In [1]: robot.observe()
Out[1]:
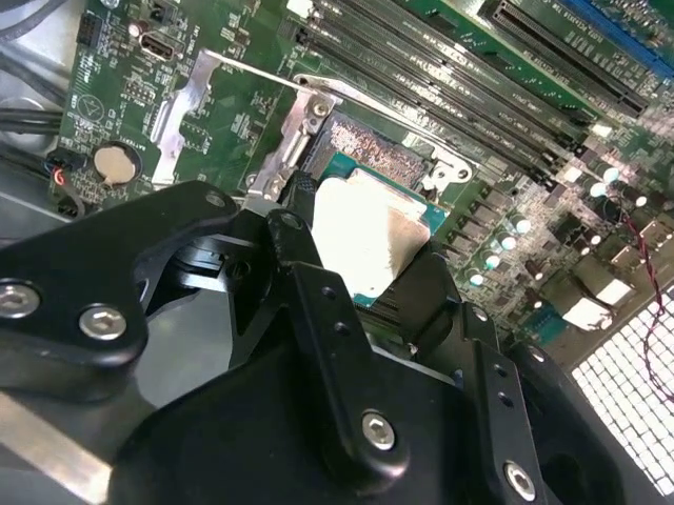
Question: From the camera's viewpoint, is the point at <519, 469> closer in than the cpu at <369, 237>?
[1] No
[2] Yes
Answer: 2

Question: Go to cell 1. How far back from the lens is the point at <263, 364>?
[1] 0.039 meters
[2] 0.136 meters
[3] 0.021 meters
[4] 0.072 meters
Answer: 4

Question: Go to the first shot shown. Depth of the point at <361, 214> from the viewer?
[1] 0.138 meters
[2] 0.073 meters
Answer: 1

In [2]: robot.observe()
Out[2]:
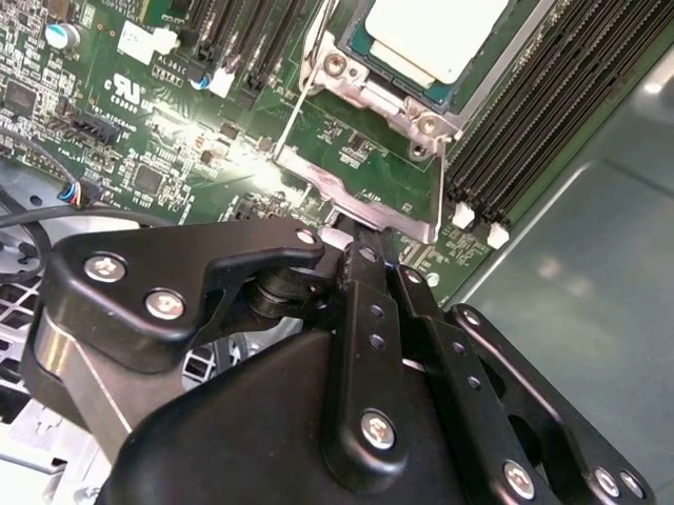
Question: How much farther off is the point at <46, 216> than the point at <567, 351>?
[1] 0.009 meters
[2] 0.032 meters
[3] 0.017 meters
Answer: 2

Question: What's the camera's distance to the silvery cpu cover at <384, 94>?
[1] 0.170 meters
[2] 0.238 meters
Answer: 1

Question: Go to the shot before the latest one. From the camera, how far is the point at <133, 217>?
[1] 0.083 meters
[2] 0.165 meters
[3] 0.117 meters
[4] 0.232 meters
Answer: 1

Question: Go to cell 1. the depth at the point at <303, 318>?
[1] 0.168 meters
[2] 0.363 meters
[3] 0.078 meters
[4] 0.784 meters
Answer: 3

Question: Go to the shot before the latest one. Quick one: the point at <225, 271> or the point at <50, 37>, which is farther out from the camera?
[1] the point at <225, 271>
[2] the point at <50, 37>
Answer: 2

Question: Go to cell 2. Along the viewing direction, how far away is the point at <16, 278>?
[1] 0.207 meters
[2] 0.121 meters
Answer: 1

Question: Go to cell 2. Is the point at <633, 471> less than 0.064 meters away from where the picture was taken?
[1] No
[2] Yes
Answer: 1

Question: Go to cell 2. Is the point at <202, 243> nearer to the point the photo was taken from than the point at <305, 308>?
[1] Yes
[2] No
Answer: 1

